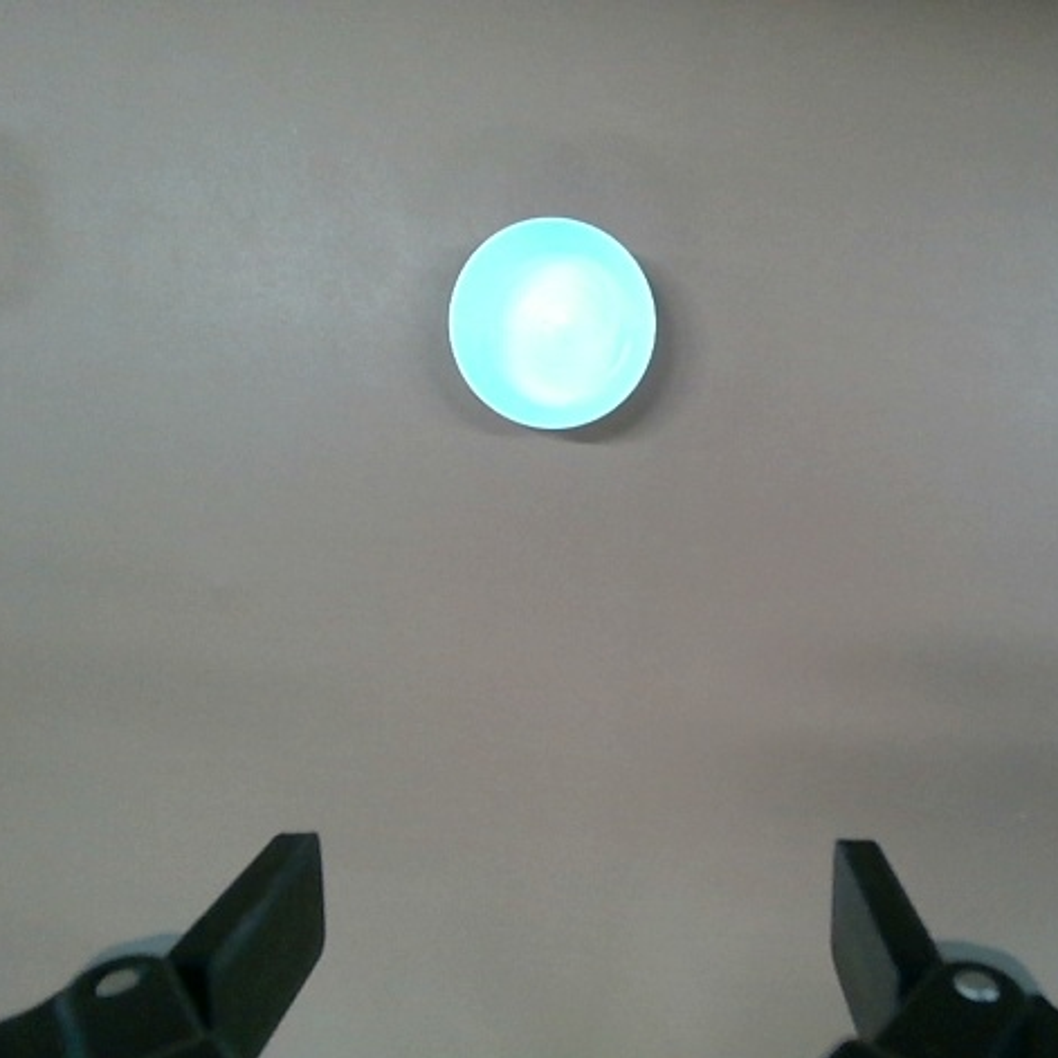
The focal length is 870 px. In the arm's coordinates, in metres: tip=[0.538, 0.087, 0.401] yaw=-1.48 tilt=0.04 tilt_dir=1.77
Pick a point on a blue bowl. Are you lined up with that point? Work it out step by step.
Blue bowl: at (551, 308)
Going straight down, the gripper lands at: (647, 559)
Offset right in the image ≈ -0.056 m
Offset up in the image ≈ 0.158 m
Image right, in the arm's axes = (cos(yaw), sin(yaw)) = (cos(-1.48), sin(-1.48)) = (0.091, -0.996)
Image up, in the arm's axes = (-sin(yaw), cos(yaw)) = (0.996, 0.091)
Move = offset right · image right + offset up · image up = -0.056 · (0.091, -0.996) + 0.158 · (0.996, 0.091) = (0.152, 0.070) m
Goal = tip + move = (0.538, 0.087) + (0.152, 0.070) = (0.690, 0.157) m
Length of the move = √(0.152² + 0.070²) = 0.167 m
Lined up (within 0.02 m)? 0.167 ≥ 0.02, so no
